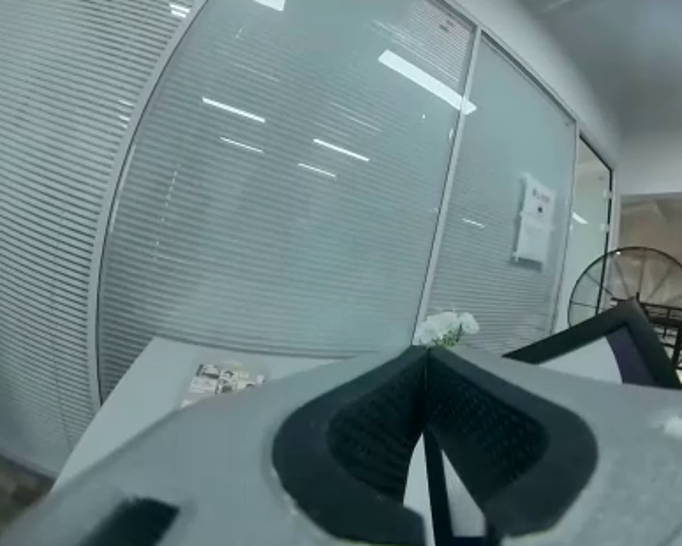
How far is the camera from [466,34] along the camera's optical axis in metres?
0.863

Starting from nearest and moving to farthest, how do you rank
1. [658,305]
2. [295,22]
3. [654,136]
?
[295,22] → [658,305] → [654,136]

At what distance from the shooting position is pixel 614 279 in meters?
1.012

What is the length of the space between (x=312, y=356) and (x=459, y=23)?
1600 mm

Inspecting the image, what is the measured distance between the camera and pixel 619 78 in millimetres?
1136

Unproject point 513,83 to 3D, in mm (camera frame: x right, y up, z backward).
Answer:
(884, 1025, -992)

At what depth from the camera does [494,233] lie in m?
1.105

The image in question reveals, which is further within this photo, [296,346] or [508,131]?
[508,131]

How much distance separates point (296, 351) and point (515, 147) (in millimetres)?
1376

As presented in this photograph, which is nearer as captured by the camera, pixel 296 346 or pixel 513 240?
pixel 296 346

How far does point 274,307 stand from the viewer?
0.888 meters

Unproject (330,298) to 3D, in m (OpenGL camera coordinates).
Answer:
(-0.036, -0.086, -0.933)

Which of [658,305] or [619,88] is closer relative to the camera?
[658,305]

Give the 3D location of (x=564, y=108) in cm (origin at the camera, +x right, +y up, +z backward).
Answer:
(144.7, 108.7, -112.6)

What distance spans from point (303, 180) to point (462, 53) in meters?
0.969

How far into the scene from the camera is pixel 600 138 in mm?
1328

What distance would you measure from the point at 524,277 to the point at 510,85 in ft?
3.577

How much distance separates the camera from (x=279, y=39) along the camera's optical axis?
0.709m

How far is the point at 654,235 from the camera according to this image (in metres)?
1.627

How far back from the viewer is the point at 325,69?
0.770 m

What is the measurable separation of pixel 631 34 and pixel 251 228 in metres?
2.909

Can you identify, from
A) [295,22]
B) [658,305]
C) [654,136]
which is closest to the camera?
[295,22]

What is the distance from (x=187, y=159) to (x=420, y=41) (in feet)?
3.260
